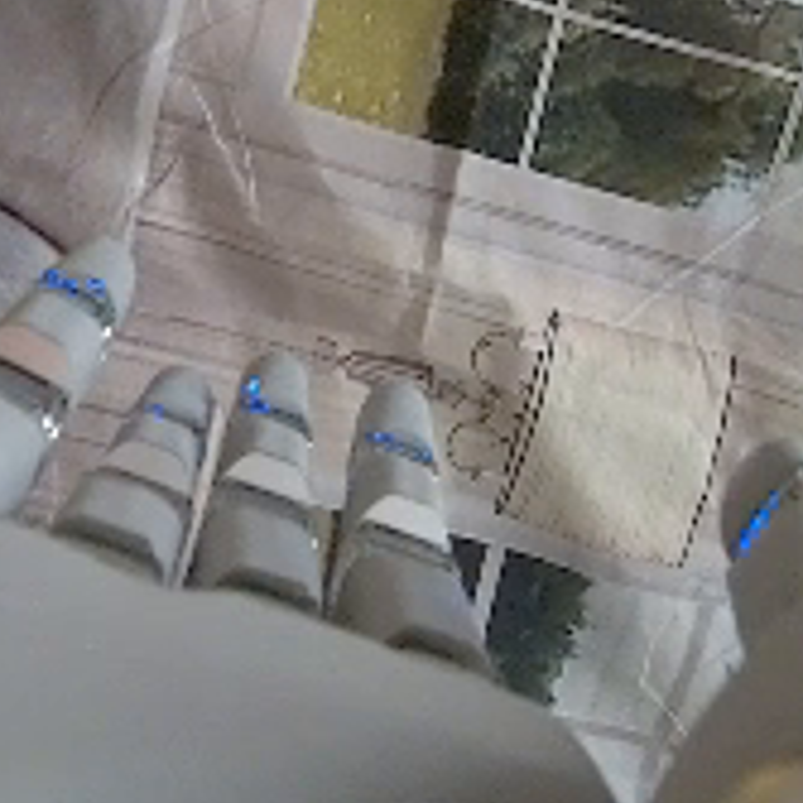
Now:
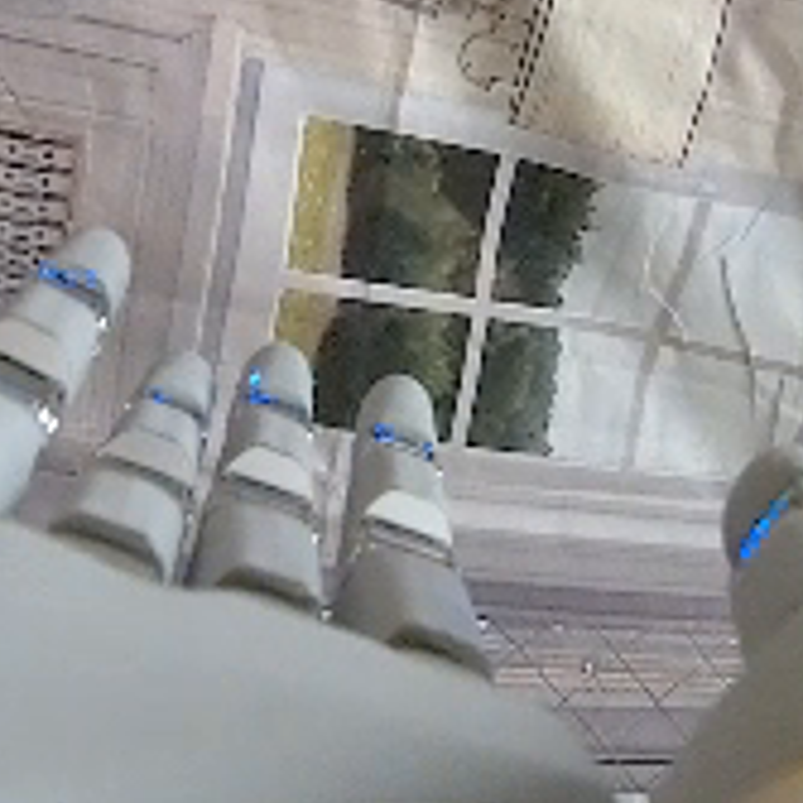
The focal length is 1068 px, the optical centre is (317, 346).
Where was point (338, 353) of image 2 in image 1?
hidden
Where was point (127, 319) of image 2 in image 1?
hidden
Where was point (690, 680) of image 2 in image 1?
out of view
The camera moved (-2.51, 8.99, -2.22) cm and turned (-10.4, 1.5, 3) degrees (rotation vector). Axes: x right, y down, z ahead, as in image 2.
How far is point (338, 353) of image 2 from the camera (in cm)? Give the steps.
Same point in image 1: hidden, so can't triangulate
Estimated depth: about 60.6 cm
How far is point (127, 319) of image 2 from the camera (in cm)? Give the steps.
Same point in image 1: hidden, so can't triangulate
Estimated depth: about 57.5 cm
